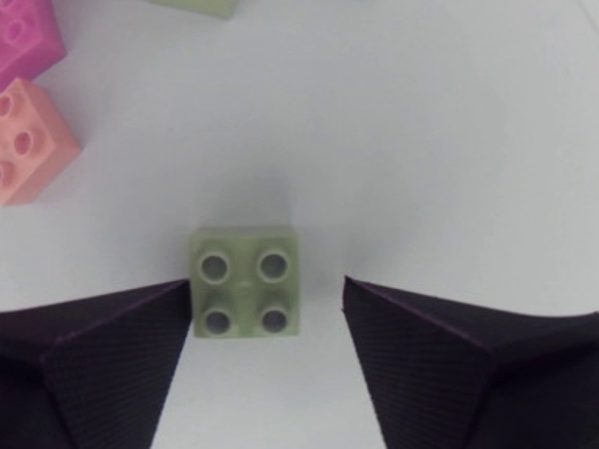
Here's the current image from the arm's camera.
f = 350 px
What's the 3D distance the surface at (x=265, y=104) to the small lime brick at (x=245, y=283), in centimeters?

Just about 5.7 centimeters.

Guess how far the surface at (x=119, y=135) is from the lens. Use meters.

It's 0.104 meters away.

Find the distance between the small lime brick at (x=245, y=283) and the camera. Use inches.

It's 3.9 inches away.

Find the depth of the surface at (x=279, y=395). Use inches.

Approximately 4.9 inches.

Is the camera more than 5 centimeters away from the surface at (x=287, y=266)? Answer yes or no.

Yes

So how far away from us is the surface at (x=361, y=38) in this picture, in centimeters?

Depth: 11.1 centimeters.

